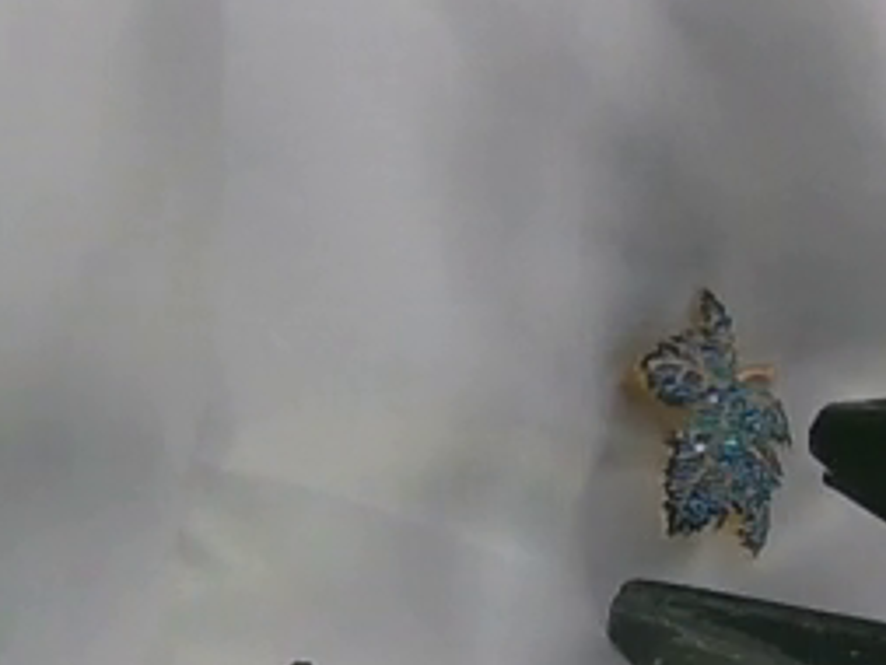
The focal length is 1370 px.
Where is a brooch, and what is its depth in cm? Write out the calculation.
Position in the image: (723, 456)
Opposite edges: (695, 304), (739, 541)
Apparent size = sqrt((739 - 695)^2 + (541 - 304)^2) = 241 px
Real size: about 3.9 cm
Distance = focal length * real size / apparent size = 1370 * 3.9 / 241 = 22.2 cm
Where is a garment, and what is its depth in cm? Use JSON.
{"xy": [85, 176], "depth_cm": 15.3}
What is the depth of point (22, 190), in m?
0.149
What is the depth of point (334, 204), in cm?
17.4
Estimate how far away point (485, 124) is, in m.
0.186
